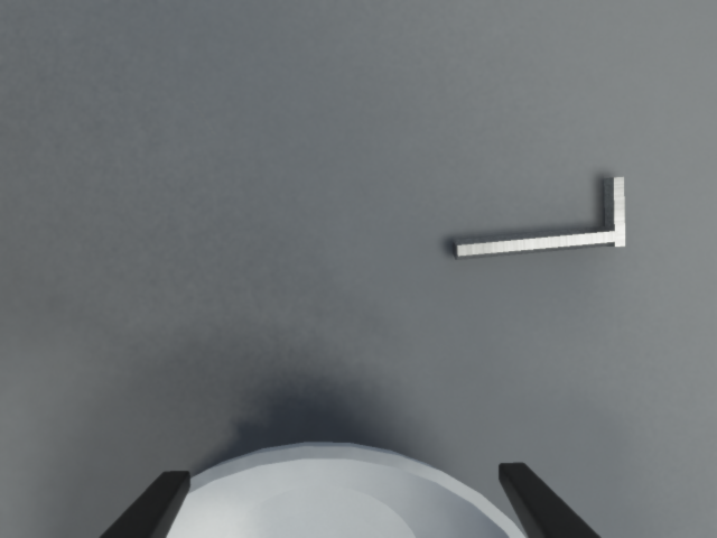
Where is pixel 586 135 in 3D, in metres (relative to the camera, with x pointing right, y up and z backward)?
(0.067, 0.039, -0.160)

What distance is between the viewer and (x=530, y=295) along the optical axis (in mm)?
165

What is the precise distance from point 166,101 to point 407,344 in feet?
0.32

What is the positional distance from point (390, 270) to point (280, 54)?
69 millimetres

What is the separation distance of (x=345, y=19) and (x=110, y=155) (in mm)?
76

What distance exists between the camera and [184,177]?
154 mm

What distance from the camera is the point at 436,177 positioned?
15.8 centimetres

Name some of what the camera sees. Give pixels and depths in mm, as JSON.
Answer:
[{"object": "hex key", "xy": [555, 238], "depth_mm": 157}]

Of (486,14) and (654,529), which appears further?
(654,529)

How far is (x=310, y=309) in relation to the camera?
0.16 meters

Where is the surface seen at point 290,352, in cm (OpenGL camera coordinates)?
(-2.0, -2.5, -16.2)

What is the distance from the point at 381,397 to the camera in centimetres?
16.6

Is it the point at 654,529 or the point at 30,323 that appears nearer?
the point at 30,323

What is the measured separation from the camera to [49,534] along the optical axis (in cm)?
16.5

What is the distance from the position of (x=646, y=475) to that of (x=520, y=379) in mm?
54

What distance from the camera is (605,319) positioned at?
167 millimetres

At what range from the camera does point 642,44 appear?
0.16m
